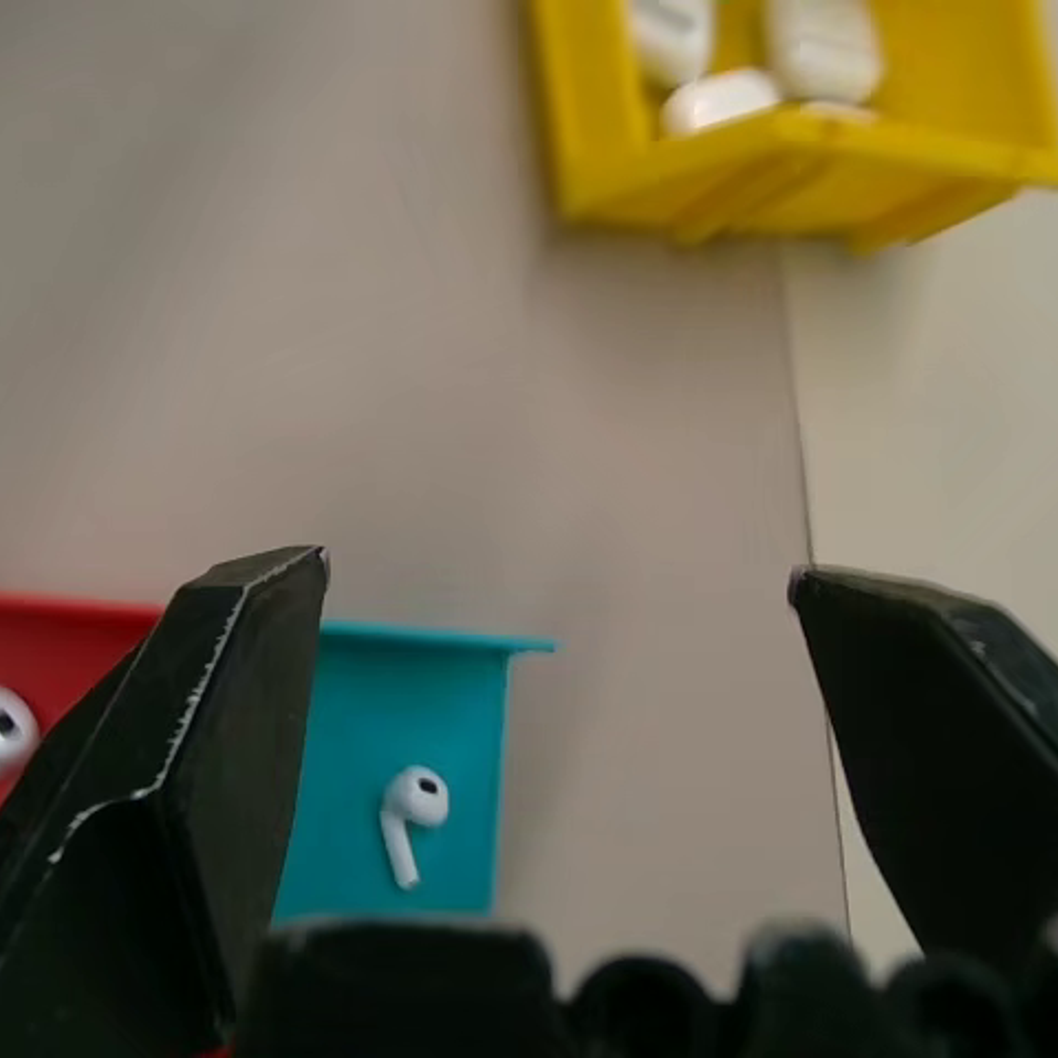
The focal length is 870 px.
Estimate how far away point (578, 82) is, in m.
0.264
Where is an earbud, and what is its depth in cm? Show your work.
Location: (402, 823)
Opposite edges: (390, 862), (431, 769)
Apparent size = √((431 − 390)² + (862 − 769)²) = 102 px
Real size ≈ 2.6 cm
Depth = focal length × real size / apparent size = 870 × 2.6 / 102 = 22.2 cm
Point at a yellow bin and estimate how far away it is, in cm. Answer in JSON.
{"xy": [810, 168], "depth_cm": 25.7}
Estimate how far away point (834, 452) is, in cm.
33.8
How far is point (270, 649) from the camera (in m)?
0.078
